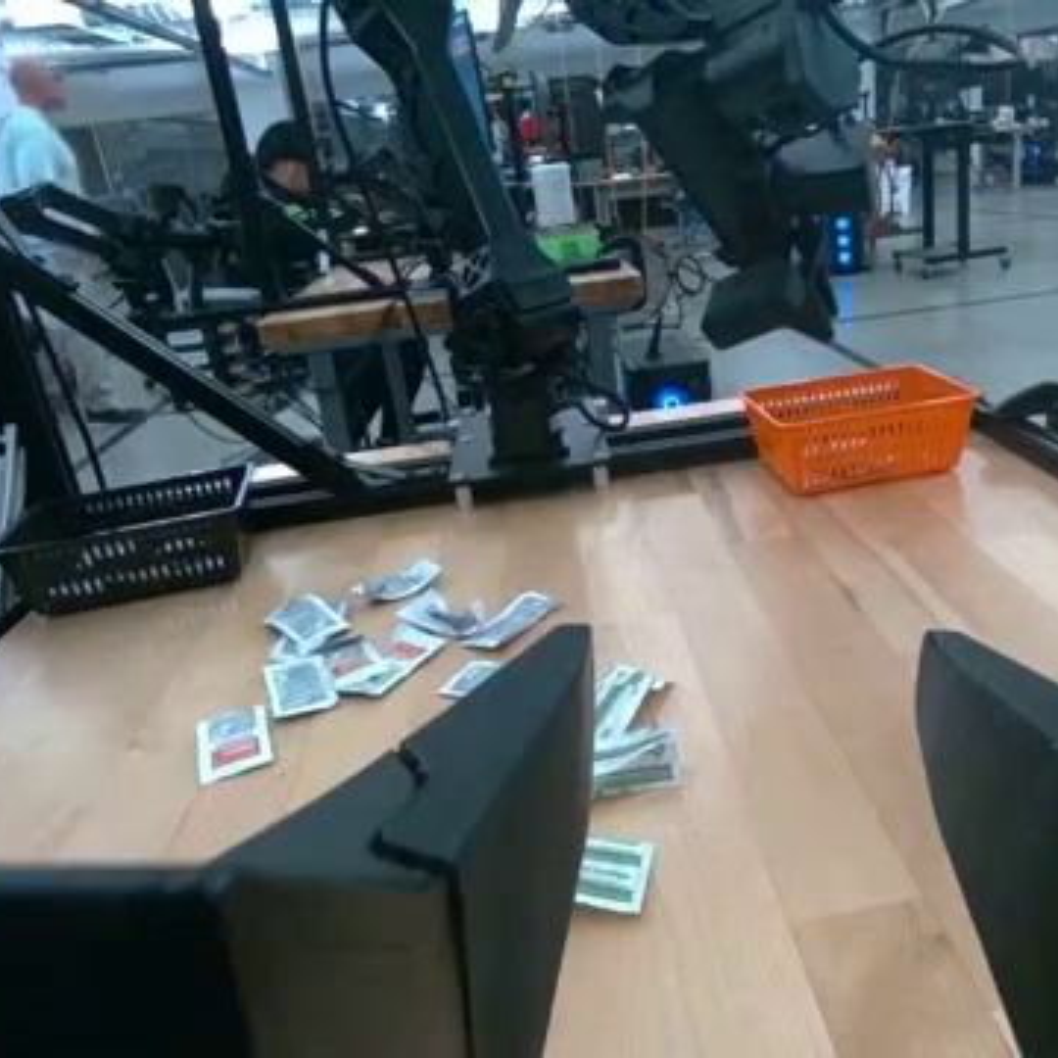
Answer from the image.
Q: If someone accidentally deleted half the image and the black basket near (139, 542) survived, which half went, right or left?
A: right
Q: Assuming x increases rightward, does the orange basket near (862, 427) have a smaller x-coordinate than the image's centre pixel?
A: no
